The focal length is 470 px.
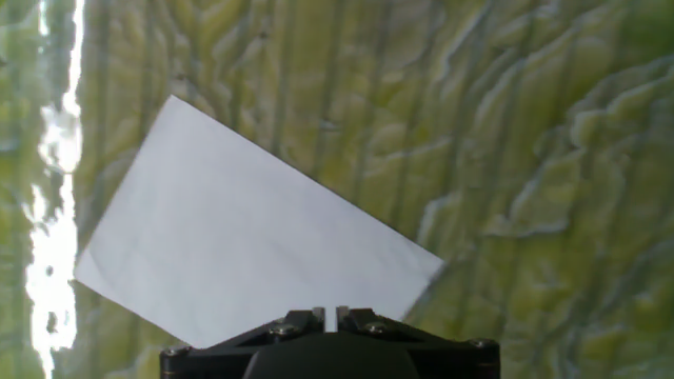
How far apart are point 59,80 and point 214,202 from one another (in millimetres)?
172

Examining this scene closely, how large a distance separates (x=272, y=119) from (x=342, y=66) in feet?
0.26

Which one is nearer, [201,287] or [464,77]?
[464,77]

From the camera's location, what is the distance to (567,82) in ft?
1.35

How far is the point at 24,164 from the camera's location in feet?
1.46

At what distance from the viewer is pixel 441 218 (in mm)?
445

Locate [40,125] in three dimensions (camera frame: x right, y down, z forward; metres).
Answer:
(-0.273, -0.054, 0.435)

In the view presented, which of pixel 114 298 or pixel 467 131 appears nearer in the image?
pixel 467 131

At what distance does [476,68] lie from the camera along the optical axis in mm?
411

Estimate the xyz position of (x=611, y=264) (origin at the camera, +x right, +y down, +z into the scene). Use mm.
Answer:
(256, 75, 452)

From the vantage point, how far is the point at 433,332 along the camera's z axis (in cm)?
47.5

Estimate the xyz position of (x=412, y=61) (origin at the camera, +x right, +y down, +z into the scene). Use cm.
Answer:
(6.2, -10.7, 41.1)

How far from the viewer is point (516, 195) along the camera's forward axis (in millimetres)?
438

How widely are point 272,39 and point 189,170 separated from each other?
141 mm

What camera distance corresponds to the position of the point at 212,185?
443 millimetres

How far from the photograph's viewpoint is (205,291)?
0.47 metres

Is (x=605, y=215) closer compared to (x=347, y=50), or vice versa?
(x=347, y=50)

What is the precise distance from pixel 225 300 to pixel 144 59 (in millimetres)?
237

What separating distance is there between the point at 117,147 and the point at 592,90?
0.42 metres

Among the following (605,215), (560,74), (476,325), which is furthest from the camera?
(476,325)

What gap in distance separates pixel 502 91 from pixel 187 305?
36.0 cm

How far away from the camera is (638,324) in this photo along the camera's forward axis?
46.7 centimetres

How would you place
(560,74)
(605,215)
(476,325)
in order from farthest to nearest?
(476,325)
(605,215)
(560,74)
